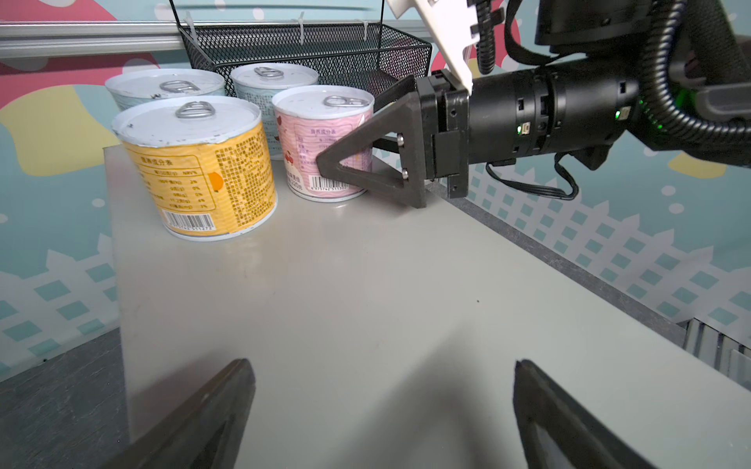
Operator: Vertically, in the tool's frame, how far is it from the tool tip's line to the upright pink can at pixel (309, 134)? [centimetres]
Robot: 6.0 cm up
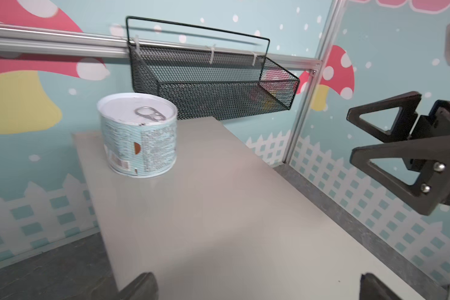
Operator: Vertically, in the tool's frame, how far is it from the tool tip's line to the can? [centimetres]
Robot: 2.5 cm up
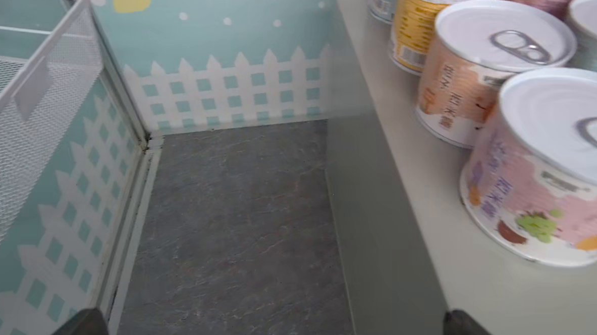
Operator: Vertically, in the tool's frame, how far is it from the tool tip's line to the cans? [centimetres]
Robot: 1.5 cm up
